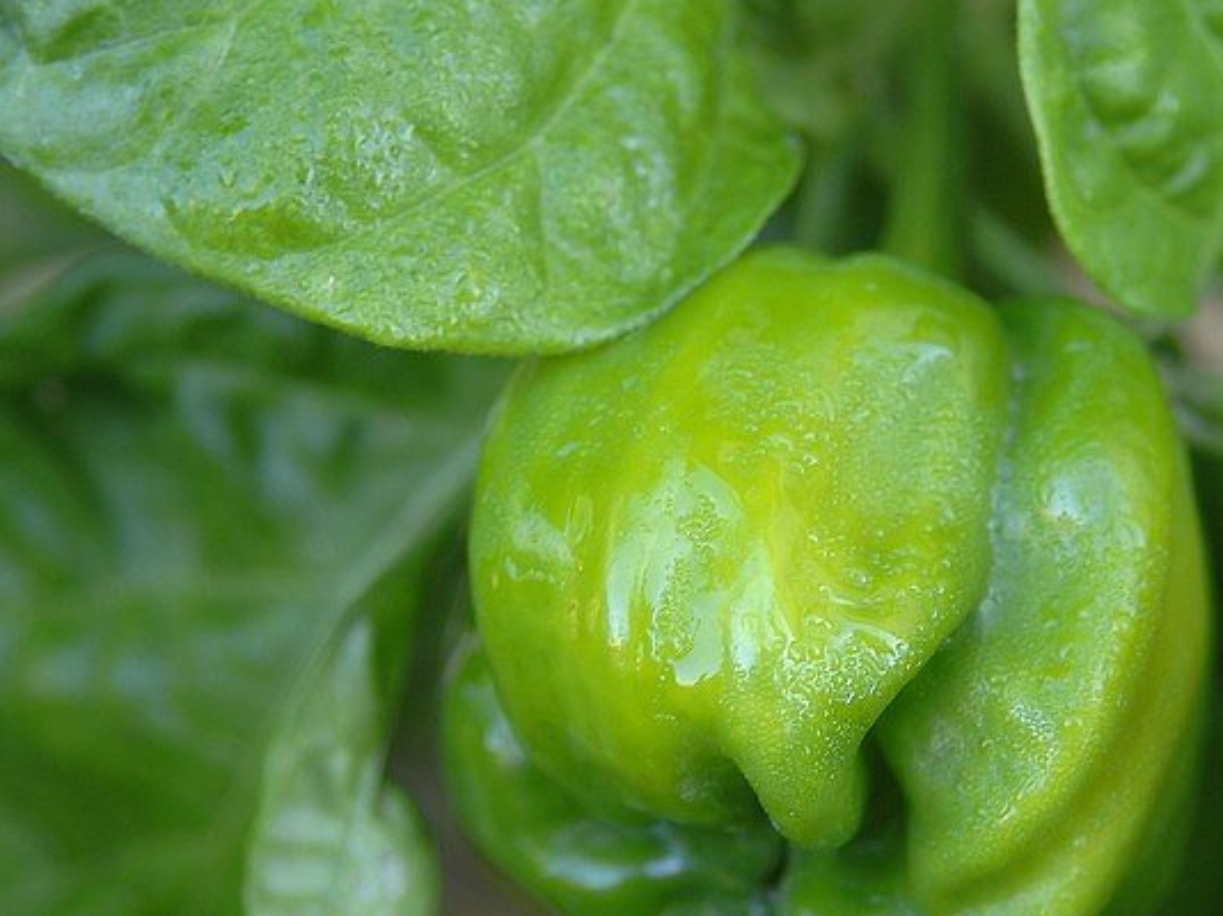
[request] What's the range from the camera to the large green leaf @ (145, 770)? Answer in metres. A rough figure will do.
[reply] 0.24 metres
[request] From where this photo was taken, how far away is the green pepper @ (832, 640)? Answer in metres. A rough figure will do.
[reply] 0.19 metres
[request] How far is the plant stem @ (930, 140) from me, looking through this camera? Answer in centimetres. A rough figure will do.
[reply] 22 centimetres
